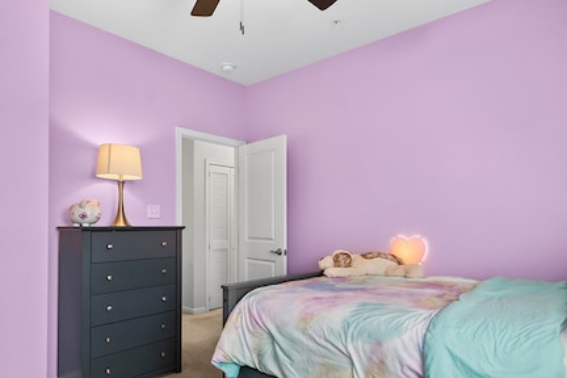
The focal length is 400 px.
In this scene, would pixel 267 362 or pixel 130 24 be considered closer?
pixel 267 362

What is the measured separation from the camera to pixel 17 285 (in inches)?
80.0

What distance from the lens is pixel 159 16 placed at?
3.18 metres

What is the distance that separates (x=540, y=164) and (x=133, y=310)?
3009mm

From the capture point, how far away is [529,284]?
2.35m

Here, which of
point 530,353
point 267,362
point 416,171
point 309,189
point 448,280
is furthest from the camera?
point 309,189

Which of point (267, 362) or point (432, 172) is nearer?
point (267, 362)

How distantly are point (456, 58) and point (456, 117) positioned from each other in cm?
45

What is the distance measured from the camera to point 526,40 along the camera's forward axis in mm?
2827

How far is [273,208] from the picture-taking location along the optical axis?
13.0 ft

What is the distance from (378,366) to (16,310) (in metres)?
1.82

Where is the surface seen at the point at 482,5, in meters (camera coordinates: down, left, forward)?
(-1.34, -1.47, 3.05)

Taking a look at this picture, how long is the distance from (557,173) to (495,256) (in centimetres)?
68

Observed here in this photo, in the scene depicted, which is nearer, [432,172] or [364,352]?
[364,352]

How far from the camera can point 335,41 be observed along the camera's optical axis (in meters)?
3.61

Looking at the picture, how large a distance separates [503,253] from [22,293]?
9.88 ft

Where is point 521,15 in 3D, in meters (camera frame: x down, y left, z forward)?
(-1.20, -1.66, 2.87)

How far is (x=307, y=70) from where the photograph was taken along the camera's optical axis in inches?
162

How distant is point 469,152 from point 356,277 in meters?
1.26

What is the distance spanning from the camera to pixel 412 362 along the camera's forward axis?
4.78 feet

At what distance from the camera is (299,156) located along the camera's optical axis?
4.13m

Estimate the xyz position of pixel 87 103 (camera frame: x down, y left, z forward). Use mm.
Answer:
(-675, 1560, 3256)

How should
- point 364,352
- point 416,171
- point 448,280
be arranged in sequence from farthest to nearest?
point 416,171 → point 448,280 → point 364,352
